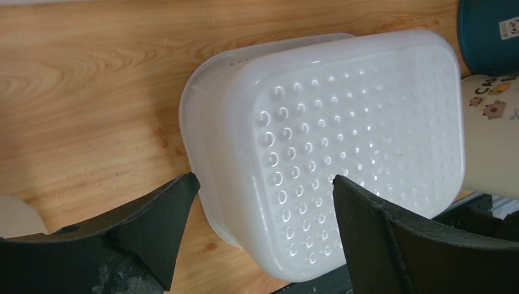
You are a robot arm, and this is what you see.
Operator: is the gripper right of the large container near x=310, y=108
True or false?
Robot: False
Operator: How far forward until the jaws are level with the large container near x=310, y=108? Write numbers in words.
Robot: Four inches
